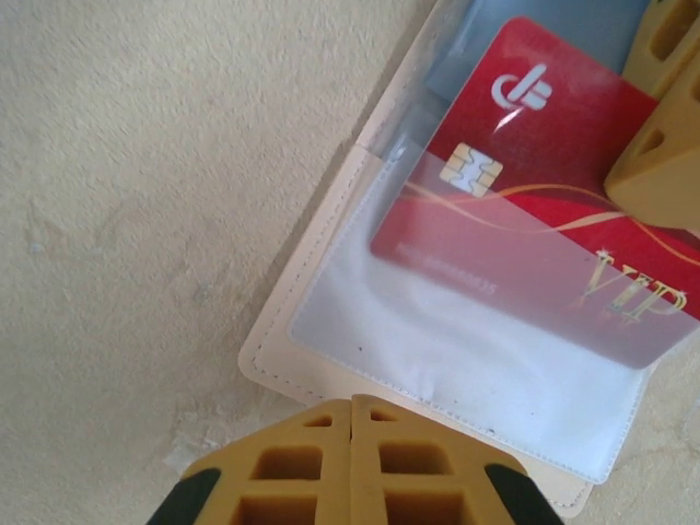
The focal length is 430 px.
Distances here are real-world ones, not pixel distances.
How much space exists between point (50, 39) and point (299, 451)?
9.1 centimetres

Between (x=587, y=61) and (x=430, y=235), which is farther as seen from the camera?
(x=430, y=235)

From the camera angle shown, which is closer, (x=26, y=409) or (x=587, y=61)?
(x=587, y=61)

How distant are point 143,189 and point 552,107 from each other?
0.085 meters

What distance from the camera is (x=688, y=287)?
98mm

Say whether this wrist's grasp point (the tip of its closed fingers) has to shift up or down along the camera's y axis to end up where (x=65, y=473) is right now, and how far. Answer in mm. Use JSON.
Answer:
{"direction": "down", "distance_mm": 18}

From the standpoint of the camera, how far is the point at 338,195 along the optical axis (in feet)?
0.320

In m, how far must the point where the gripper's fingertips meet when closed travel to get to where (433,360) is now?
0.027

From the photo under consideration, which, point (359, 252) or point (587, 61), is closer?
point (587, 61)

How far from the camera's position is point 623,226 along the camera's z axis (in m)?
0.092

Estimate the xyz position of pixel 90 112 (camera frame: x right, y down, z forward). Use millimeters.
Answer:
(-52, -30, 86)

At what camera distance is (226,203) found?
0.310 ft

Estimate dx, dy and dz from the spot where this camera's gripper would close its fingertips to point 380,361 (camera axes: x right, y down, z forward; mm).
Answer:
(8, -9, 14)

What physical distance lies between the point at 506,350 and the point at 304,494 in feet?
0.225

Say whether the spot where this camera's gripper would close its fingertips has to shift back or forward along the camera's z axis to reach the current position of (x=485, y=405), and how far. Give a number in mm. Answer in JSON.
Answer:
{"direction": "forward", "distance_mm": 17}

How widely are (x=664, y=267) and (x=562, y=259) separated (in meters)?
0.023

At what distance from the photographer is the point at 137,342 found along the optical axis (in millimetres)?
98

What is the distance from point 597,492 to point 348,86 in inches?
5.49

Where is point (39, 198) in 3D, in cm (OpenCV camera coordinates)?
(-6.4, -1.3, 8.8)

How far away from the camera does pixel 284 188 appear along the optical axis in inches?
3.76

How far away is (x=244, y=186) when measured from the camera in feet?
0.309

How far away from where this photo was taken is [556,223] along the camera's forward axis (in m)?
0.094

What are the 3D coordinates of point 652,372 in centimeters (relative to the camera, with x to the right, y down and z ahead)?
(8.8, 3.2, 12.2)

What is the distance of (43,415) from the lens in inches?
3.90

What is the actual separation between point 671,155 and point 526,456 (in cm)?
8.6
